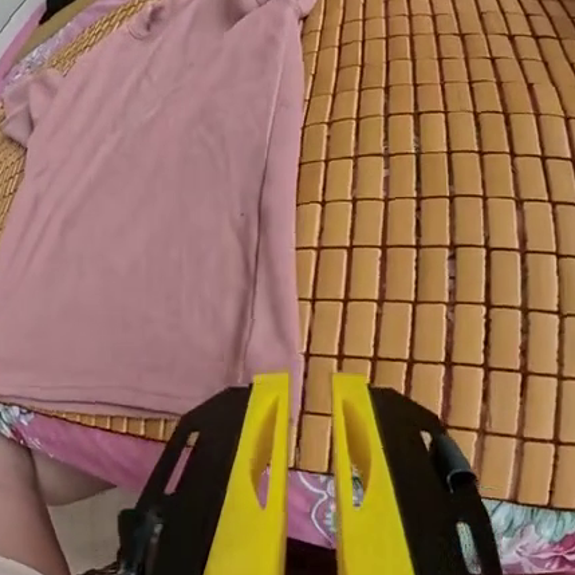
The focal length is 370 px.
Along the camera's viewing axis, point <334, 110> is 33.0 centimetres out.
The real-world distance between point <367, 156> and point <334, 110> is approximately 6.4 centimetres.
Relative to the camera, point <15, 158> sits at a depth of 66.3 centimetres.
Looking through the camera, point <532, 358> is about 20.4 centimetres away.
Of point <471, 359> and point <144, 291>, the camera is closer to point <471, 359>.
